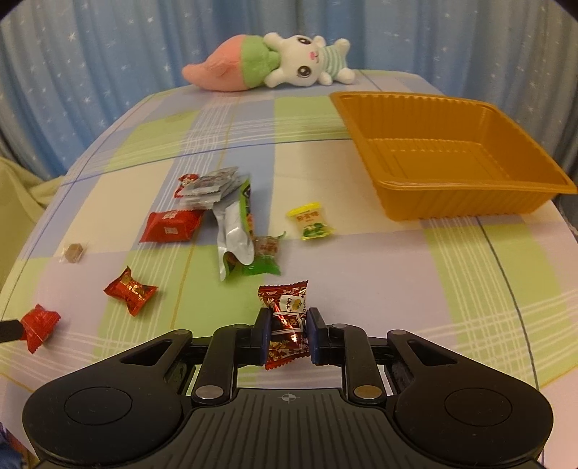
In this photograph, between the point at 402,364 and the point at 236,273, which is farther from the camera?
the point at 236,273

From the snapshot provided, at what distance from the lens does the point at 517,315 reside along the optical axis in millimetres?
166

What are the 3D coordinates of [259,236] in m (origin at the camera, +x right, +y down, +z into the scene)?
(-0.025, -0.011, 0.229)

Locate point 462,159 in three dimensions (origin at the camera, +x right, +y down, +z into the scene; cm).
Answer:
(24.2, -12.6, 30.5)

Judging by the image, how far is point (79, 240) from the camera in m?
0.273

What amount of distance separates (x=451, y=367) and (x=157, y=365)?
82 millimetres

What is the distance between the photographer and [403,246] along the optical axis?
0.225 metres

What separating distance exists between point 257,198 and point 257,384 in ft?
0.613

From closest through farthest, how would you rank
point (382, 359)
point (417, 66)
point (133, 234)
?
point (382, 359) < point (133, 234) < point (417, 66)

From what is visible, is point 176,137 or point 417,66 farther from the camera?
point 417,66

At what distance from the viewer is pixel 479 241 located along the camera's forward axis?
0.721ft

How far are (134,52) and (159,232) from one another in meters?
0.766

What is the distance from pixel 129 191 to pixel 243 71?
32.6cm

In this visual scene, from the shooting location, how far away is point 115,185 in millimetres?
337

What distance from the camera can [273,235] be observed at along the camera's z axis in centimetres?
24.7

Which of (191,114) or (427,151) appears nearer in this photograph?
(427,151)

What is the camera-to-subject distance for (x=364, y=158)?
20.3cm

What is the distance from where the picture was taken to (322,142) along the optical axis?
13.57 inches

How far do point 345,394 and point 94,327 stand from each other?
24.2 centimetres

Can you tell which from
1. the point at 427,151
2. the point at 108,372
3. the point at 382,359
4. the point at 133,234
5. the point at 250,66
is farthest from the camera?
the point at 250,66

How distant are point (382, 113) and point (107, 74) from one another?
88.6 cm

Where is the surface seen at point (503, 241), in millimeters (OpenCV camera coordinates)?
(223, -9, 215)

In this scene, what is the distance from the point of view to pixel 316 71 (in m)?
0.470
